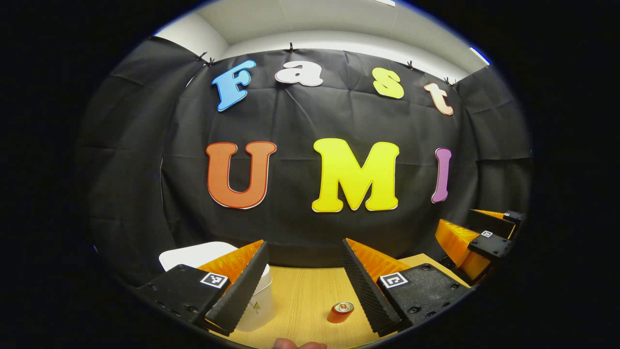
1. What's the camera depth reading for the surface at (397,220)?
54.0 centimetres
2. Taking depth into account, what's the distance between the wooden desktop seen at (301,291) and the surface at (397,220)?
49.2 centimetres
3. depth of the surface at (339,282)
49.0 centimetres
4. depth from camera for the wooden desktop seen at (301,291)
43.0 centimetres
